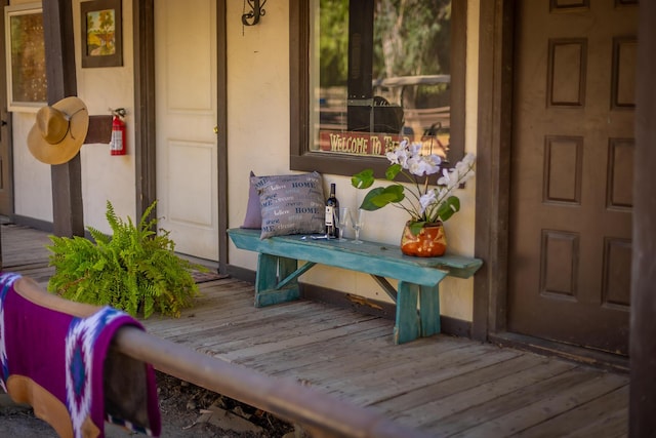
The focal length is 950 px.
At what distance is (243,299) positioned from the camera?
251 inches

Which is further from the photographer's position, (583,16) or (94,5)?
(94,5)

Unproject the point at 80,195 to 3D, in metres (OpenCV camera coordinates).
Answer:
(-1.61, -0.15, 6.14)

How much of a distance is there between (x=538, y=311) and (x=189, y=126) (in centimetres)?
343

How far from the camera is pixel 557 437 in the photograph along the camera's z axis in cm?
396

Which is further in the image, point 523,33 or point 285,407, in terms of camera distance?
point 523,33

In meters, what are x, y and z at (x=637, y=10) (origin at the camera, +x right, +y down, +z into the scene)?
(1.51, -1.02, 4.64)

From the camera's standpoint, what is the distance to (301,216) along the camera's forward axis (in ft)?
19.6

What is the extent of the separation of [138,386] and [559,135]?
306 centimetres

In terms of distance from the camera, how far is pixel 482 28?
5.16m

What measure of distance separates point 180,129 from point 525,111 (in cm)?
330

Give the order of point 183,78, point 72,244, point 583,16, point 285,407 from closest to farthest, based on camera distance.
point 285,407 → point 583,16 → point 72,244 → point 183,78

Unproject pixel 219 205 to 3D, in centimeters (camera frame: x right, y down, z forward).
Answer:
(-81, -10, 711)

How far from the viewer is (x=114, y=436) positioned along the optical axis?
494 cm

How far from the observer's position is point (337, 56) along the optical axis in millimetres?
6168

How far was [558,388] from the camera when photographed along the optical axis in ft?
15.0

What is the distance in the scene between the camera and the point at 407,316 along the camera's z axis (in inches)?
209

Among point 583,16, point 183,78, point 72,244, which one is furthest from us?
point 183,78

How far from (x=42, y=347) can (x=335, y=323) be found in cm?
308

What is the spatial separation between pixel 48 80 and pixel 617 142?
11.6 ft

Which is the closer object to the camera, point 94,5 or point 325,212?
point 325,212

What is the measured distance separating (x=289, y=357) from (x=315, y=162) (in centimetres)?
168

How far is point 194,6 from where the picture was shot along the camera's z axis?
7.32 meters
